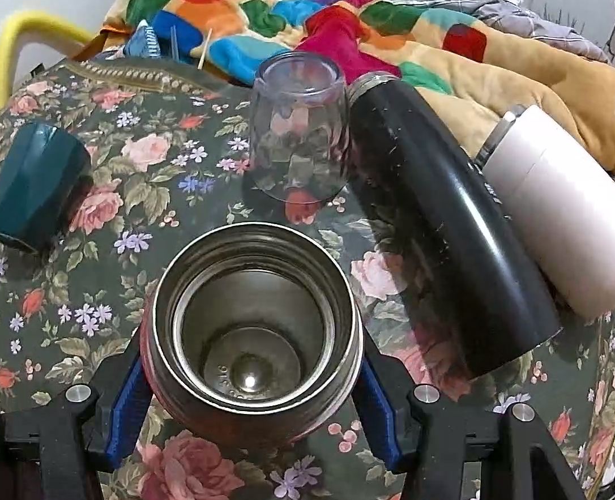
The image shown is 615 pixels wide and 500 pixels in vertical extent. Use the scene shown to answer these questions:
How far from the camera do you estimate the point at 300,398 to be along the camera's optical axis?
2.85 inches

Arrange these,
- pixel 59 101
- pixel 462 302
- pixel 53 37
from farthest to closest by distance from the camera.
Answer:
pixel 53 37 > pixel 59 101 > pixel 462 302

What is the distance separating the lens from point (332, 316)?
0.09m

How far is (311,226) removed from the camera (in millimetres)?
232

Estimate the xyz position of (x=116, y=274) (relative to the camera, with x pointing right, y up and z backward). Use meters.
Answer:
(-0.127, -0.017, -0.210)

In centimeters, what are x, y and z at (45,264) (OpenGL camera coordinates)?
(-19.7, -1.3, -21.1)

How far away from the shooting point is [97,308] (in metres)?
0.20

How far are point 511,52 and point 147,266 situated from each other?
0.65 m

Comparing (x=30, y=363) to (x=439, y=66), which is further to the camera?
(x=439, y=66)

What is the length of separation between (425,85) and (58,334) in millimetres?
554

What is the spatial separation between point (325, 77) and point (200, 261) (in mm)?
145

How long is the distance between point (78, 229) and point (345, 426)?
23.3 centimetres

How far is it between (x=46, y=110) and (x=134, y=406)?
57.1 cm

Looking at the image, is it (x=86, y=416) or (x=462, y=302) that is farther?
(x=462, y=302)

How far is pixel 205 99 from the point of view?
301 mm

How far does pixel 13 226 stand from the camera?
0.577 feet

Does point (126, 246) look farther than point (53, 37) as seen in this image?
No

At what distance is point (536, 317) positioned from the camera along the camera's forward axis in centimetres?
14.0

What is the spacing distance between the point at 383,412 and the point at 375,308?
132mm

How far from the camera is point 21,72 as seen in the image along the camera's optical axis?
844 millimetres

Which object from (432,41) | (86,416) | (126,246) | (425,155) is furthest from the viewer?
(432,41)

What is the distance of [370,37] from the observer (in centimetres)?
53.8

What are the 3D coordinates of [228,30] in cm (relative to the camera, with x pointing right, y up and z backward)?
(-12.1, 37.6, -50.4)
